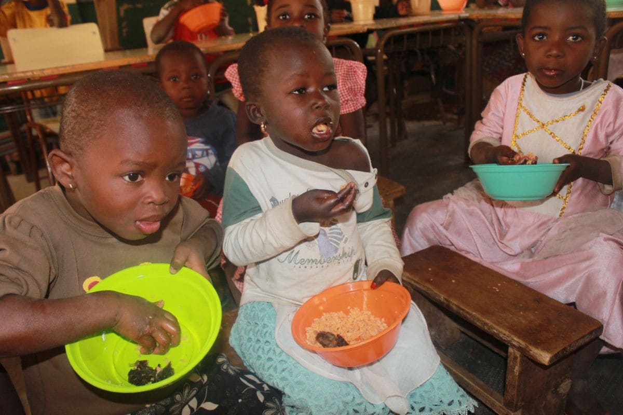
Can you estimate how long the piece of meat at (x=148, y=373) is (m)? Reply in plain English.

Maybe 0.068 m.

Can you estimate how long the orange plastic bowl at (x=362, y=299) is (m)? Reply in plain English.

Maybe 0.189 m.

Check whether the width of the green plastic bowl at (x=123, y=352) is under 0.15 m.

no

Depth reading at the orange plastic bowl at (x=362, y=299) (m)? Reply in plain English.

About 1.022 m.

